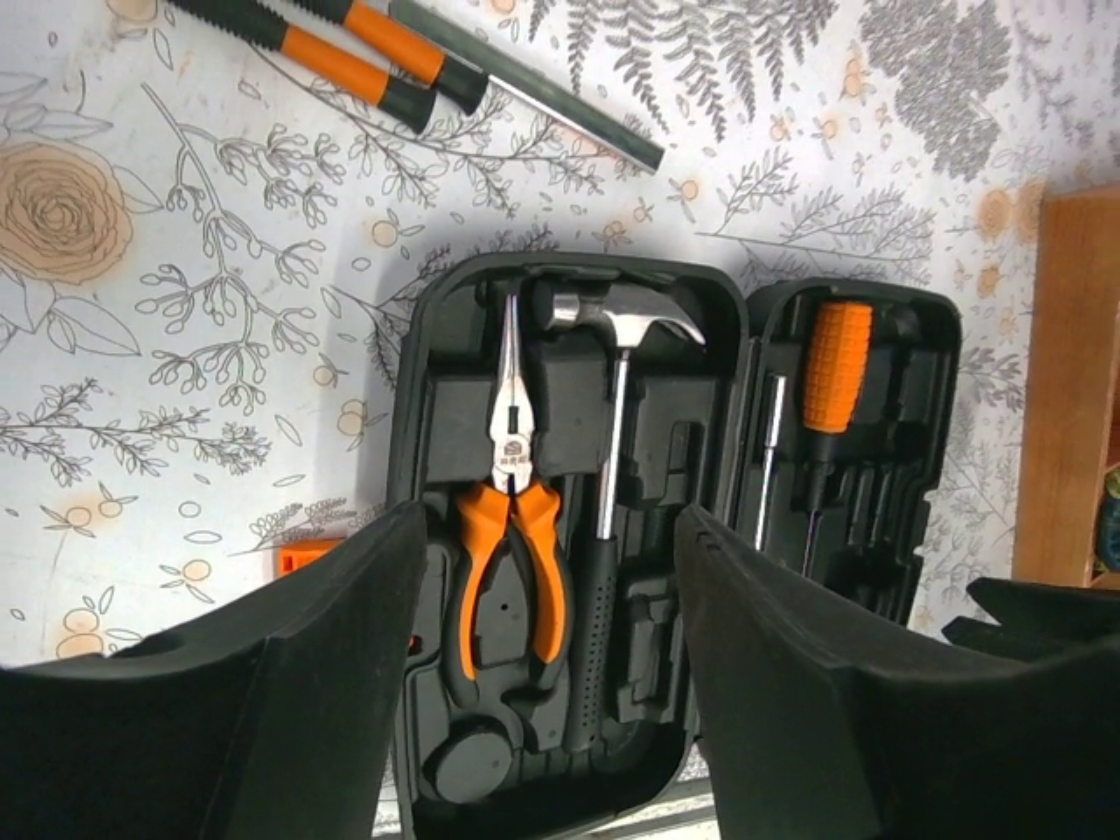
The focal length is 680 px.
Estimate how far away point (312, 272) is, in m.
0.231
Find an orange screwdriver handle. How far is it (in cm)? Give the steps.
Position in the image: (842, 333)
Endpoints: (827, 433), (845, 301)
Size in pixels = sqrt((845 - 827)^2 + (433 - 301)^2) = 133 px
Physical size: about 6.3 cm
Distance from the camera = focal length * physical size / size in pixels = 680 * 6.3 / 133 = 32.2 cm
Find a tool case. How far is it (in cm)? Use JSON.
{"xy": [483, 769], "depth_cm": 28.6}
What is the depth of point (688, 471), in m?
0.300
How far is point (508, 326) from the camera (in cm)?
24.7
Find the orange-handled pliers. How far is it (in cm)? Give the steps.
Position in the image: (483, 506)
Endpoints: (458, 498), (558, 503)
Size in pixels = sqrt((558 - 458)^2 + (503 - 498)^2) = 100 px
Physical size: about 3.9 cm
Distance from the camera = focal length * physical size / size in pixels = 680 * 3.9 / 100 = 26.5 cm
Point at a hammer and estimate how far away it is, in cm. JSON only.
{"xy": [623, 310], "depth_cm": 26.1}
